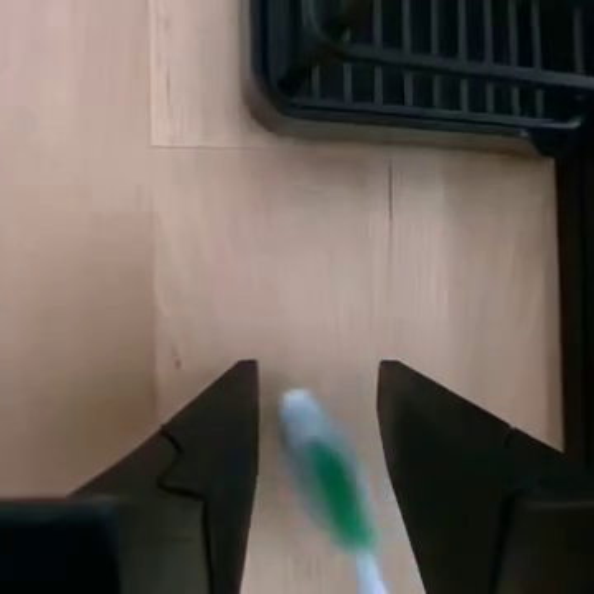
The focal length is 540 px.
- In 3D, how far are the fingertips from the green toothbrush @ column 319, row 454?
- The gap is 17 millimetres.
